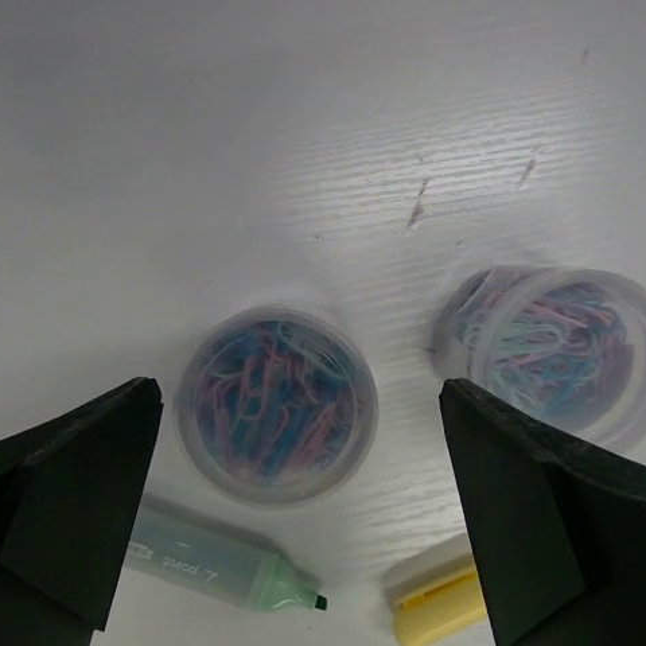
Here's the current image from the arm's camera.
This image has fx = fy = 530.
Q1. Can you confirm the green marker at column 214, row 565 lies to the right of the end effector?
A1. No

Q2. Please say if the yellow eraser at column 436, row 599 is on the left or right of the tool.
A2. Easy: right.

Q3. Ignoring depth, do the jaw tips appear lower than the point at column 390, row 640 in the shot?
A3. No.

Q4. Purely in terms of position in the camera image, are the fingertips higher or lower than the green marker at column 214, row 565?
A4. The fingertips are higher in the camera image.

